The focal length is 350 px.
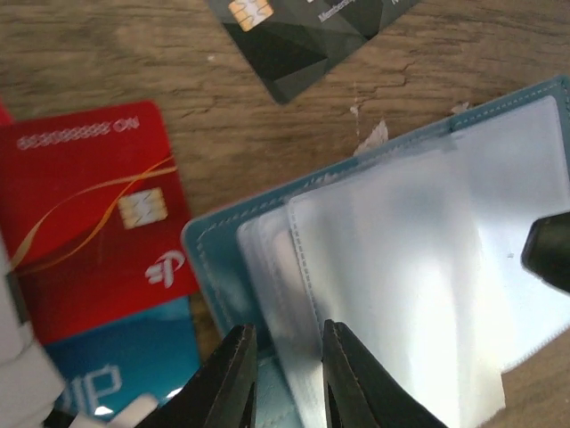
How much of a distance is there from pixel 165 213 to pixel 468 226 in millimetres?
107

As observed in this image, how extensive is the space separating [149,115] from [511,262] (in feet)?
0.47

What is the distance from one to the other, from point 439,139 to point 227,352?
0.10 m

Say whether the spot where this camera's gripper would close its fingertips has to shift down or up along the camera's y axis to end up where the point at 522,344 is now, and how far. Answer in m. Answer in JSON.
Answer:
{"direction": "down", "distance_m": 0.021}

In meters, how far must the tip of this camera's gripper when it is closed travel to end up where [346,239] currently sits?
0.04

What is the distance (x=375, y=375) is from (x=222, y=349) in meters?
0.03

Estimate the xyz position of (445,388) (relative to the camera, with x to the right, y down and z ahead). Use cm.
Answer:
(6.0, 6.5, 13.2)

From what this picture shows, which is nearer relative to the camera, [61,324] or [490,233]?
[61,324]

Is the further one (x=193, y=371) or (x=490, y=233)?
(x=490, y=233)

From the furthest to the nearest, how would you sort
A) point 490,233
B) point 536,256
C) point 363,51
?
1. point 490,233
2. point 363,51
3. point 536,256

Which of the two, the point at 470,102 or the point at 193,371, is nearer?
the point at 193,371

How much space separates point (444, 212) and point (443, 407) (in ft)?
0.25

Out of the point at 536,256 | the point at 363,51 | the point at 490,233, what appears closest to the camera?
the point at 536,256

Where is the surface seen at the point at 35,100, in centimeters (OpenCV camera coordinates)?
(-6.1, -2.8, 8.3)

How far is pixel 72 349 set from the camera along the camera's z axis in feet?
0.30

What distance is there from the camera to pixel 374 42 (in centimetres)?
11.5

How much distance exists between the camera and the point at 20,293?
0.08 m

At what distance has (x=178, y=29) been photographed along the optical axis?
0.09 metres

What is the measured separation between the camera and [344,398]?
0.236 ft

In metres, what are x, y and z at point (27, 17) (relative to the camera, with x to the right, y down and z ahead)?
(-0.062, -0.047, 0.082)

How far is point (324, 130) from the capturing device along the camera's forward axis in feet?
0.37

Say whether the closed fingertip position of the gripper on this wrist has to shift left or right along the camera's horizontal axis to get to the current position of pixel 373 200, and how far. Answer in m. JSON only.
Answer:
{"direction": "right", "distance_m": 0.027}

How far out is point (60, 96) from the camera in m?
0.09

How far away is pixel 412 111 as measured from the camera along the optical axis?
12.3cm

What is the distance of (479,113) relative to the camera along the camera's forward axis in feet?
0.43

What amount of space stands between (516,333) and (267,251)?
0.388ft

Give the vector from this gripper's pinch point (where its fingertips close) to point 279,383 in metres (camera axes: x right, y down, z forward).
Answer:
(-0.004, 0.018, 0.014)
